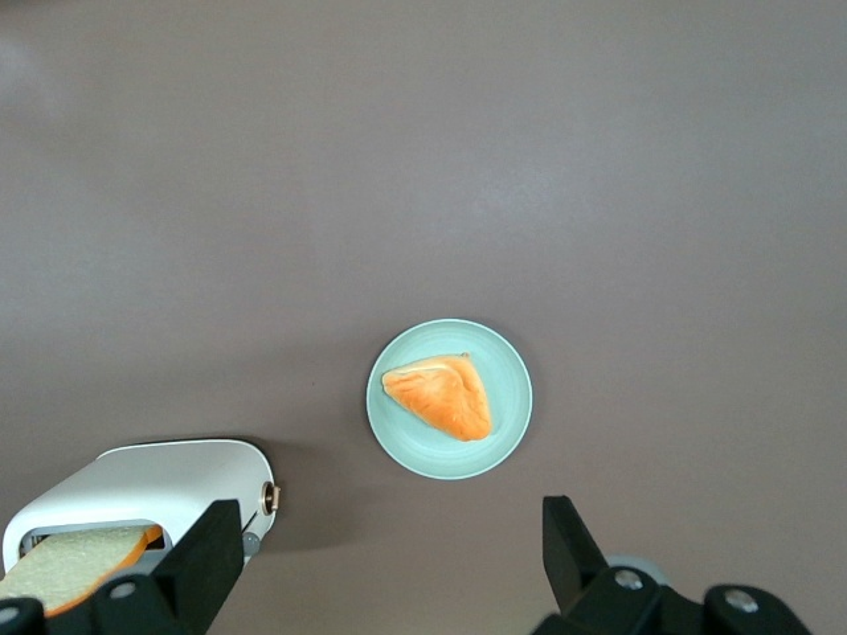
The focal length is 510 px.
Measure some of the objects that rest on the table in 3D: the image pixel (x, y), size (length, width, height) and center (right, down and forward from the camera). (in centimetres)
light blue plate: [422, 450]; [19.8, 19.5, 1.5]; [3.2, 10.1, 63.0] cm

